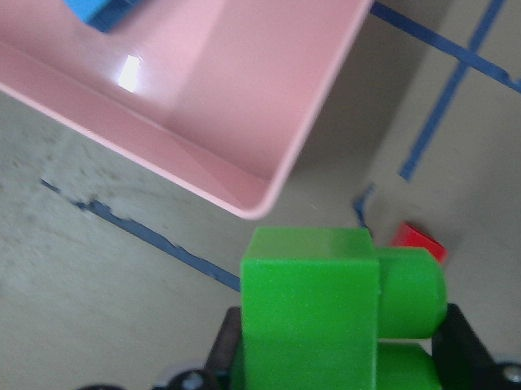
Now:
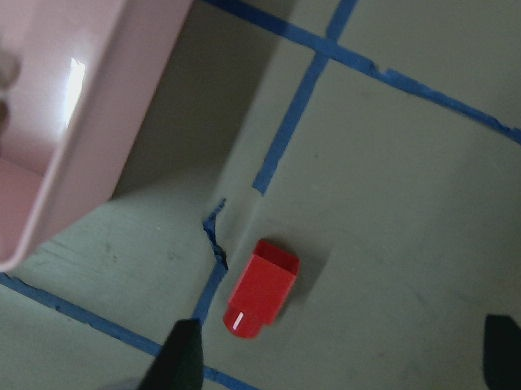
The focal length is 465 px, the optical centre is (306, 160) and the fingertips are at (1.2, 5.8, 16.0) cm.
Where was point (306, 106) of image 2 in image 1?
[448, 107]
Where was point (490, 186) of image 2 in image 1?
out of view
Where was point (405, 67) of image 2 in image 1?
out of view
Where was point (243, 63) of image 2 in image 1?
[397, 66]
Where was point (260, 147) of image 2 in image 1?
[407, 140]
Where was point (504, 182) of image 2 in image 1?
out of view
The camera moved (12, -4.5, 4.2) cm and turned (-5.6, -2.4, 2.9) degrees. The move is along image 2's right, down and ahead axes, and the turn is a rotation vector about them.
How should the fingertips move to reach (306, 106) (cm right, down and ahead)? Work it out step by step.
Match in image 1: (448, 107)
Lens distortion: small
With the camera's turn undone = (448, 107) rotated by (5.6, 2.4, -2.9) degrees = (468, 51)
Parallax in x = 468 − 306 = 162 px
Pixels from centre = 468 − 306 = 162 px
Depth = (focal length × move right − pixels from centre × move ahead) / parallax = (465 × 12 − 162 × 4.2) / 162 = (5580 − 680.4) / 162 = 4899.6 / 162 = 30.2 cm
Right of the camera = (x − centre x) × depth / focal length = (306 − 306) × 30.2 / 465 = 0.0 cm
Down from the camera = (y − centre y) × depth / focal length = (106 − 160) × 30.2 / 465 = -3.5 cm
Offset = (right, down, depth) − fingertips = (0.0, -3.5, 30.2) − (1.2, 5.8, 16.0) = (-1.2, -9.3, 14.2) cm
Between the fingers? no
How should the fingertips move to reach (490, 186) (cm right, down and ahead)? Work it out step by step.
Match in image 1: out of view, so can't triangulate
Depth ≈ 30.0 cm
Right of the camera = (x − centre x) × depth / focal length = (490 − 306) × 30.0 / 465 = 11.9 cm
Down from the camera = (y − centre y) × depth / focal length = (186 − 160) × 30.0 / 465 = 1.7 cm
Offset = (right, down, depth) − fingertips = (11.9, 1.7, 30.0) − (1.2, 5.8, 16.0) = (10.7, -4.1, 14.0) cm
Between the fingers? no
